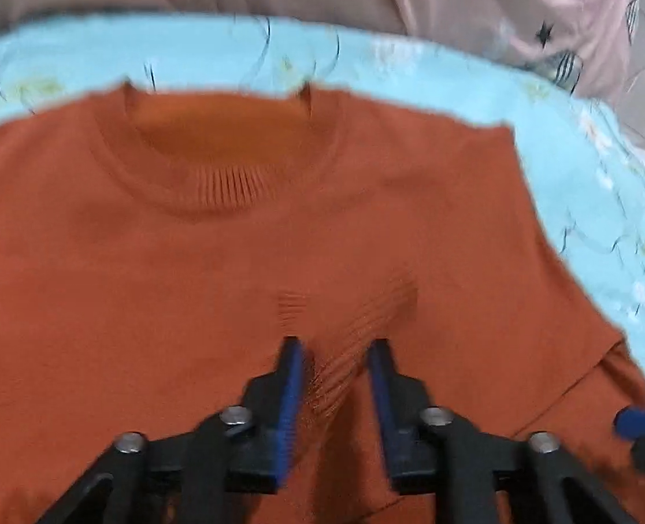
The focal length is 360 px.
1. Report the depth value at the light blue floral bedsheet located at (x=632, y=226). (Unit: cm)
31.2 cm from the camera.
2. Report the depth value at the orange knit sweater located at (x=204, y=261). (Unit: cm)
16.8 cm from the camera.
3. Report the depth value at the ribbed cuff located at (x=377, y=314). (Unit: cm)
17.6 cm from the camera.
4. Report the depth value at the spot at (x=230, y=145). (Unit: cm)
20.4 cm from the camera.
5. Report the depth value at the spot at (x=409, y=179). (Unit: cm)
23.2 cm from the camera.
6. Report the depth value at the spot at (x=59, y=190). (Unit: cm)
15.2 cm from the camera.
